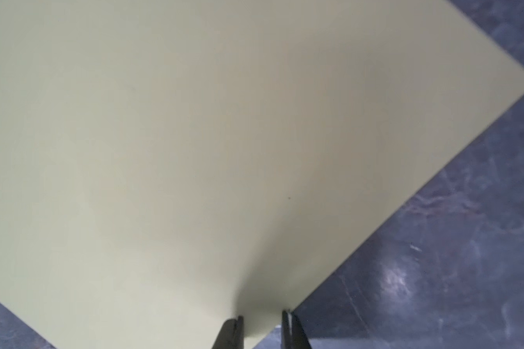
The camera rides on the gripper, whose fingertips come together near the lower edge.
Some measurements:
In the left-right direction, the sheet at column 160, row 136 is displaced from the claw by 33 millimetres to the left.
The gripper's remaining advance to be level with the sheet at column 160, row 136 is 22 millimetres.
